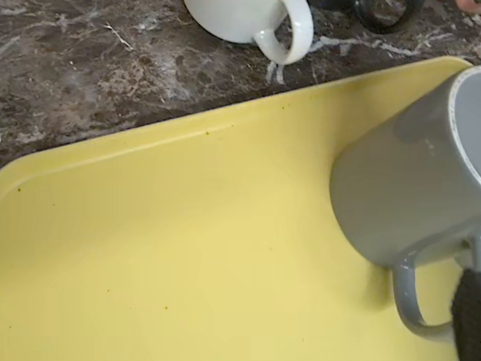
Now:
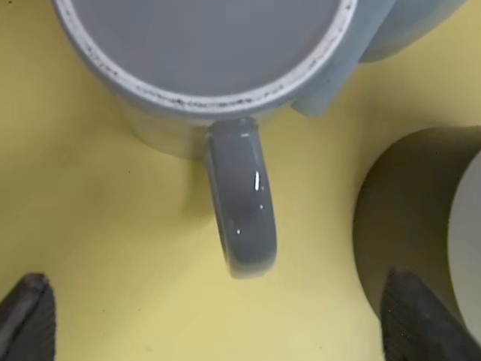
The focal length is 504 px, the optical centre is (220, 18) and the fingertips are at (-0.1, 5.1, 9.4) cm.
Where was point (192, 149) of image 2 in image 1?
[386, 259]
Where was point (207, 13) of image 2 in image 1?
out of view
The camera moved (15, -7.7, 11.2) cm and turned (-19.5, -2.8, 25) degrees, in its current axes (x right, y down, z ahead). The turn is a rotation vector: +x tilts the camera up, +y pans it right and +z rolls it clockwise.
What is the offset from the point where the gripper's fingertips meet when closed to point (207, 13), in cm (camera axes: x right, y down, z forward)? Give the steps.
Match in image 1: out of view, so can't triangulate
Depth by eye: about 11.7 cm
Right of the camera = (x - centre x) * depth / focal length = (207 - 220) * 11.7 / 504 = -0.3 cm
Down from the camera = (y - centre y) * depth / focal length = (13 - 18) * 11.7 / 504 = -0.1 cm
From the fingertips = (right, down, depth) - fingertips = (-0.3, -0.1, 11.7) - (-0.1, 5.1, 9.4) = (-0.2, -5.2, 2.3) cm
If I closed now, would that point be between the fingertips? no
